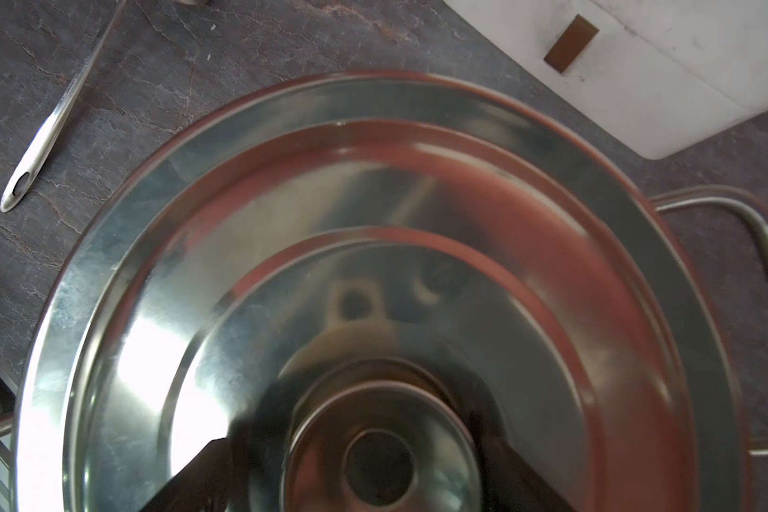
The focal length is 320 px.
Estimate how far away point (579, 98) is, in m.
0.290
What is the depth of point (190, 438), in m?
0.109
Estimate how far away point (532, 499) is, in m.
0.072
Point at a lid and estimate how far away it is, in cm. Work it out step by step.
Location: (212, 330)
Edge pixels: (42, 320), (708, 318)
Size in pixels = sqrt((708 - 42)**2 + (320 - 318)**2) = 666 px
Actual size ~ 24.2 cm
Distance from the camera = focal length * actual size / size in pixels = 320 * 24.2 / 666 = 11.6 cm
